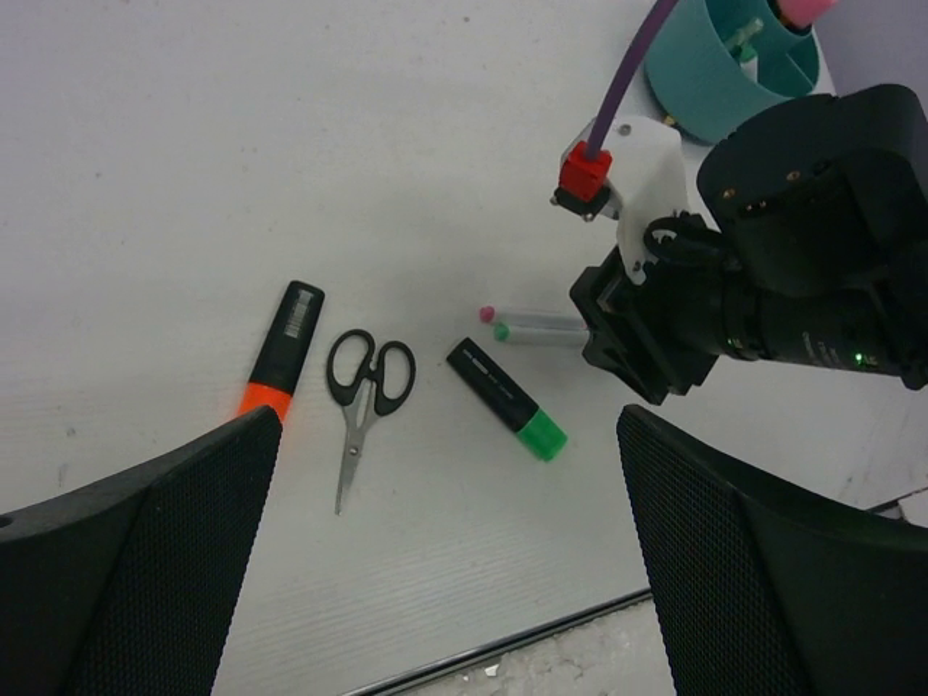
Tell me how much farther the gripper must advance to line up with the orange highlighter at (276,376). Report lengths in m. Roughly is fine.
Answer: 0.13m.
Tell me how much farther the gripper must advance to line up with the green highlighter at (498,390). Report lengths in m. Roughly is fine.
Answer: 0.16m.
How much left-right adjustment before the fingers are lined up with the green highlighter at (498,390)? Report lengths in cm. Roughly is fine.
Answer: Right: 3cm.
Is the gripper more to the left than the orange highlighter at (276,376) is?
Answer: No.
